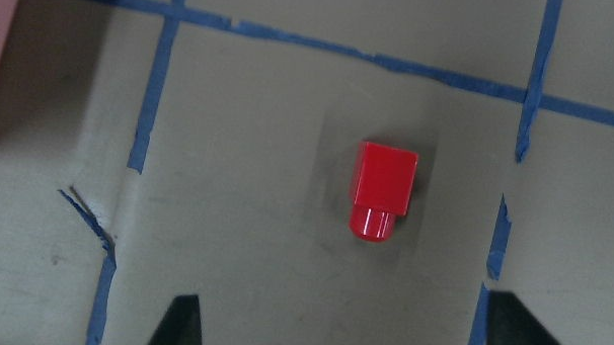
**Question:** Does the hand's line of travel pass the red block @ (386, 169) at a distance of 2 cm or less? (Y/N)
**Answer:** N

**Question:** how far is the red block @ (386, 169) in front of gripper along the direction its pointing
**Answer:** About 3.8 in.

